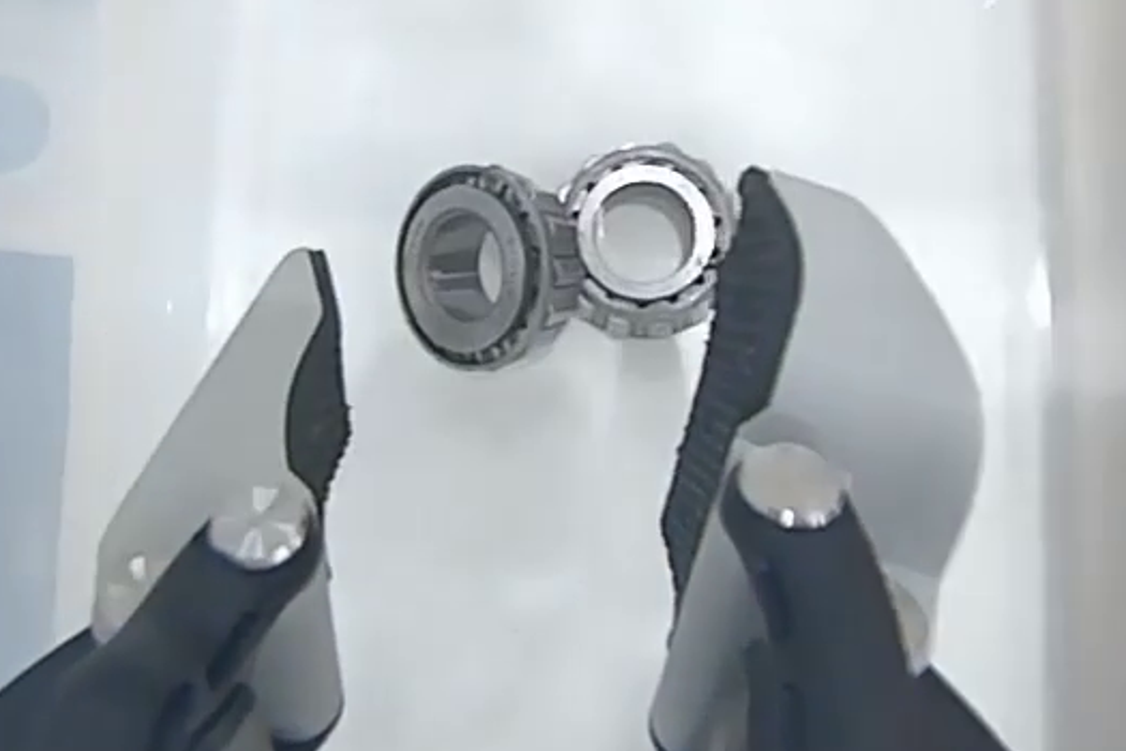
(1) Tell me the width of the steel roller bearing at [485, 256] in the real world. Give it in millimeters.
Solution: 34 mm
